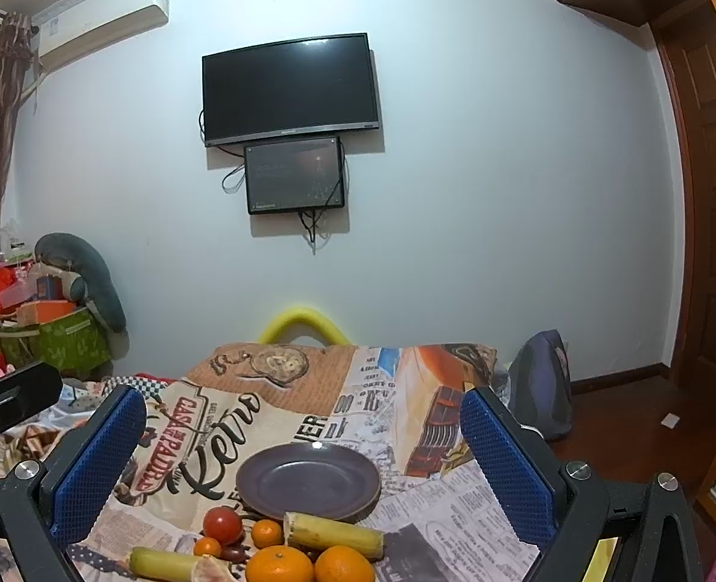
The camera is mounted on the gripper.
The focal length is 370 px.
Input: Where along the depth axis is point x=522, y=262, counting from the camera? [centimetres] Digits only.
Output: 156.0
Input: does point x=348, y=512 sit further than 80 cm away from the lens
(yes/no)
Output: No
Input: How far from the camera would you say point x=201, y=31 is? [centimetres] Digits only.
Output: 133.8
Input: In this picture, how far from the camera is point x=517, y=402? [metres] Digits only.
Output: 1.423
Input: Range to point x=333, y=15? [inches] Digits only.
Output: 52.9
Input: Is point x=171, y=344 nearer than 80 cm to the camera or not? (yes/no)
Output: No
